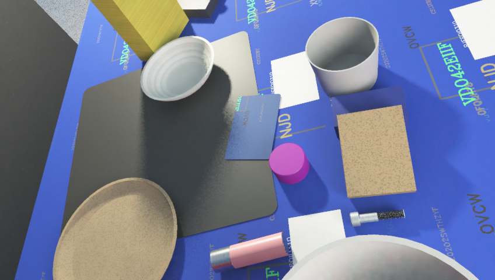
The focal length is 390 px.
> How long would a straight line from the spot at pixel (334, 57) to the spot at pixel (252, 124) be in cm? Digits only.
12
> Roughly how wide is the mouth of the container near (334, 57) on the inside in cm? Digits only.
7
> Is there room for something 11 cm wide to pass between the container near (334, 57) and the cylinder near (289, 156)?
No
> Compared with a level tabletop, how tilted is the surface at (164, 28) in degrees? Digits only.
90
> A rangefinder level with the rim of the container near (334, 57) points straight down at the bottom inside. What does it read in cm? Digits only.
5
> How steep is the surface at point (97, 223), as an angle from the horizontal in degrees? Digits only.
0
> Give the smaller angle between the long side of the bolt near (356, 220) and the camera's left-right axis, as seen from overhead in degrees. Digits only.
0
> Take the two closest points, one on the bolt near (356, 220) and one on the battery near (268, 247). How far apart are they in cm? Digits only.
6
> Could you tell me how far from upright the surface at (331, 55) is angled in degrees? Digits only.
6
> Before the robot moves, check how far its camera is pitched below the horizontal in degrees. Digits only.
53
